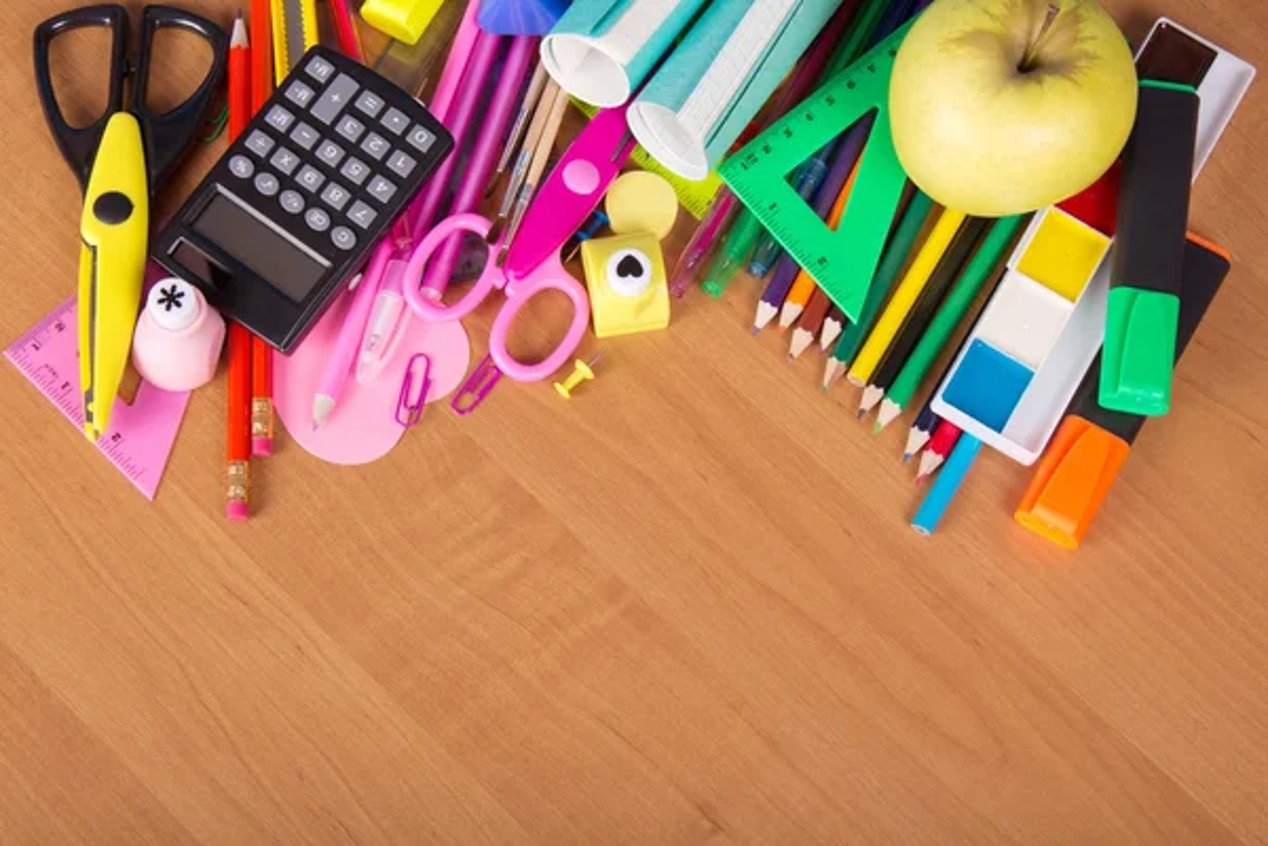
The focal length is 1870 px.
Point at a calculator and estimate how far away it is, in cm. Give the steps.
Position in the image: (303, 195)
Endpoints: (212, 303), (396, 87)
Apparent size = sqrt((396 - 212)^2 + (303 - 87)^2) = 284 px
Actual size: about 10.3 cm
Depth = focal length * actual size / apparent size = 1870 * 10.3 / 284 = 67.8 cm
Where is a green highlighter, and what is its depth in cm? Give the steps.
Position in the image: (1150, 250)
Endpoints: (1133, 411), (1167, 85)
Apparent size = sqrt((1167 - 1133)^2 + (411 - 85)^2) = 328 px
Actual size: about 12.1 cm
Depth = focal length * actual size / apparent size = 1870 * 12.1 / 328 = 69.0 cm
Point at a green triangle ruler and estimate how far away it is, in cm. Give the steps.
Position in the image: (867, 195)
Endpoints: (814, 280), (897, 30)
Apparent size = sqrt((897 - 814)^2 + (280 - 30)^2) = 263 px
Actual size: about 9.9 cm
Depth = focal length * actual size / apparent size = 1870 * 9.9 / 263 = 70.4 cm
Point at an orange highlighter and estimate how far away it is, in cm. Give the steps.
Position in the image: (1106, 428)
Endpoints: (1038, 534), (1218, 248)
Apparent size = sqrt((1218 - 1038)^2 + (534 - 248)^2) = 338 px
Actual size: about 12.4 cm
Depth = focal length * actual size / apparent size = 1870 * 12.4 / 338 = 68.6 cm
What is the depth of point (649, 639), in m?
0.677
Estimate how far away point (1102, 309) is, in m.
0.704
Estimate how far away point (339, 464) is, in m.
0.684
